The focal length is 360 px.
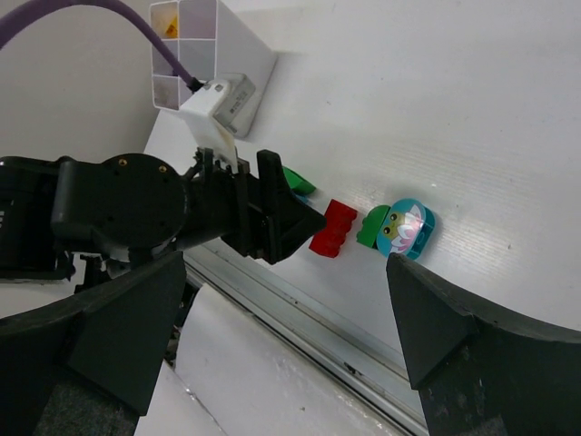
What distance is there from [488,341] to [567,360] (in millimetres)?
21

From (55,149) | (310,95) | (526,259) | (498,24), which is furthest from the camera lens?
(55,149)

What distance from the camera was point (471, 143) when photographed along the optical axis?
355mm

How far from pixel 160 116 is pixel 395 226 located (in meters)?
0.592

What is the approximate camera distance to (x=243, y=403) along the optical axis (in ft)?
1.487

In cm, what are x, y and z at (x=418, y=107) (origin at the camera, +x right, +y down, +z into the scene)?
(13.4, -12.1, 39.9)

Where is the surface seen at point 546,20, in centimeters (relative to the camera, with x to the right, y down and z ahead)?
(23.7, -18.7, 33.8)

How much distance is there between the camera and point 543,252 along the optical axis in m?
0.300

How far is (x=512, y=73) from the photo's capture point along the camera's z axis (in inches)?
13.63

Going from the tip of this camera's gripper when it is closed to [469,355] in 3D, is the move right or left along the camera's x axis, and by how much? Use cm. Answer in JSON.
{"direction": "right", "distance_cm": 4.3}

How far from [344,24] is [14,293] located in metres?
0.810

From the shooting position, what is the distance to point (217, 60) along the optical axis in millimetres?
478

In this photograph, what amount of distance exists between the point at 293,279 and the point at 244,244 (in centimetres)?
16.2

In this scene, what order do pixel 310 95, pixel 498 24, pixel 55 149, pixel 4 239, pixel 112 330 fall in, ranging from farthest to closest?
pixel 55 149 > pixel 310 95 > pixel 498 24 > pixel 4 239 > pixel 112 330

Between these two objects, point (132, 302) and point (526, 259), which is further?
point (526, 259)

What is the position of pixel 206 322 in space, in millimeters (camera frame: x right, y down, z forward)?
(-134, 157, 519)

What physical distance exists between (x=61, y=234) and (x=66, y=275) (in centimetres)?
5.7

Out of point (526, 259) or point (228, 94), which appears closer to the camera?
point (228, 94)

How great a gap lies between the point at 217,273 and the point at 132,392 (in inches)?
17.78

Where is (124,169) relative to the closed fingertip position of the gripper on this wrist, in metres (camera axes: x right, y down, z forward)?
(-0.091, -0.045, 0.049)

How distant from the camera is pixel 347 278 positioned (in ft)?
1.335

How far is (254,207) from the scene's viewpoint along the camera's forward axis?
29.9 cm

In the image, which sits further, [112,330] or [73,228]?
[73,228]

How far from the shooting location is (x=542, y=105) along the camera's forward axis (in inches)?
12.76

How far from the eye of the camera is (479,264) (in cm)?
32.8

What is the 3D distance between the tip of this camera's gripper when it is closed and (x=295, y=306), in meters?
0.316

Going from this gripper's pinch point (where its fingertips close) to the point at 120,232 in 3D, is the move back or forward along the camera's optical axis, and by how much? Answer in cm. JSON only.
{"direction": "forward", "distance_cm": 4.0}
